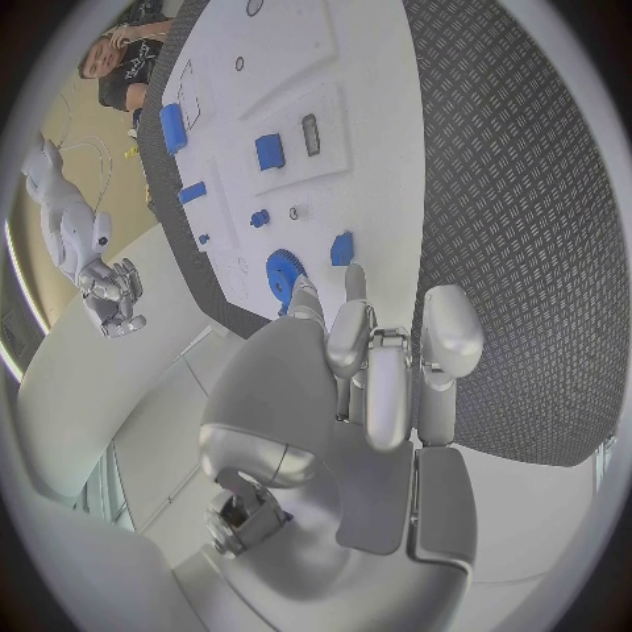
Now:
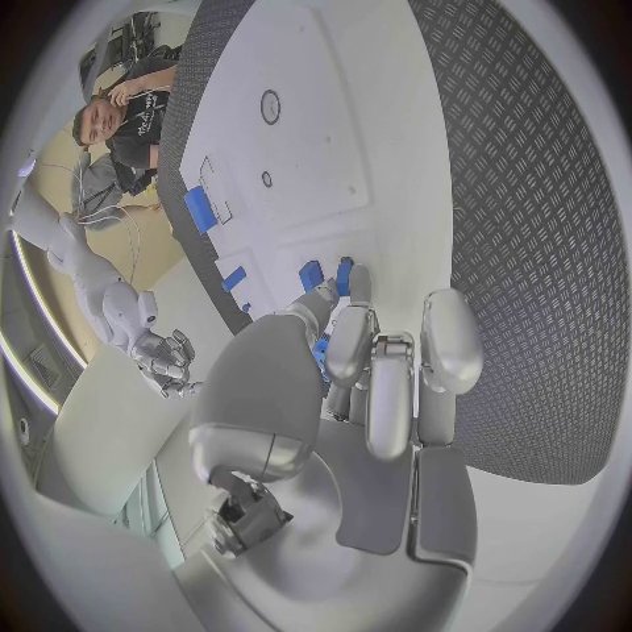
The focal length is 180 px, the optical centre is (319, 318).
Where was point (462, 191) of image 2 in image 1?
[427, 45]
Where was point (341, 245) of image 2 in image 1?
[304, 108]
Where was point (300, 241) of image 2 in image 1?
[263, 119]
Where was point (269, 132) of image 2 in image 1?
[249, 23]
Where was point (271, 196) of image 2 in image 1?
[242, 79]
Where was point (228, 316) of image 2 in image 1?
[190, 271]
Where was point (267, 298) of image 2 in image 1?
[225, 216]
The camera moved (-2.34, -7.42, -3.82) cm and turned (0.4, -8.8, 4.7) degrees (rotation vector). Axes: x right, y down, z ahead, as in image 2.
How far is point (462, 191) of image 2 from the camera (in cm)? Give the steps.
Match in image 1: (427, 45)
Lens distortion: too large to triangulate
Depth by eye ≈ 7.4 cm
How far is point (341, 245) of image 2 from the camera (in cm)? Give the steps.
Match in image 1: (304, 108)
Lens distortion: too large to triangulate
Depth by eye ≈ 13.6 cm
